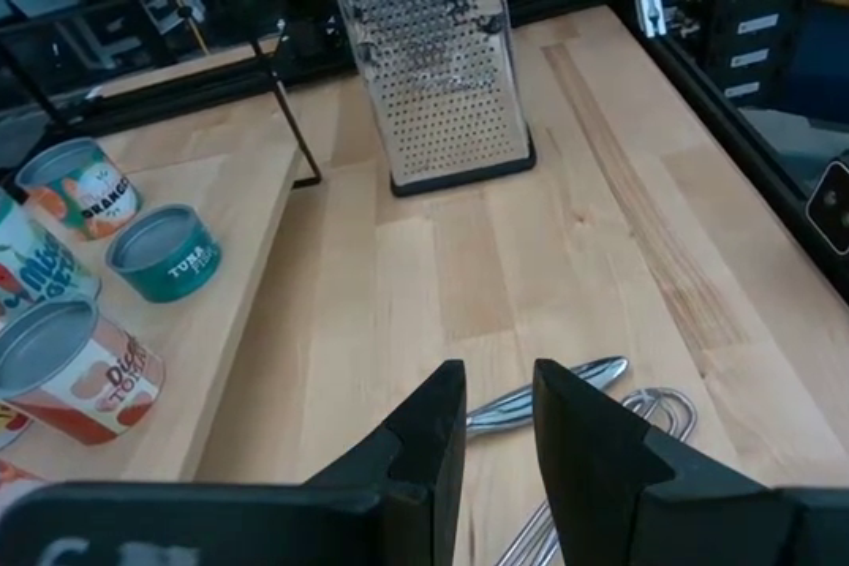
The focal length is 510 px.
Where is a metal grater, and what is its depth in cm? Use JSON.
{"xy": [432, 45], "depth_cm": 35.9}
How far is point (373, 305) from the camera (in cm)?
36.8
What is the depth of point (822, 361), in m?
0.272
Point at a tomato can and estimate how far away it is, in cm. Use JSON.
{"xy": [67, 369], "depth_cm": 25.2}
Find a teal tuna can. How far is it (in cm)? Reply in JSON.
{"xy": [165, 255], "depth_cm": 33.2}
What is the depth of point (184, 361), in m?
0.311
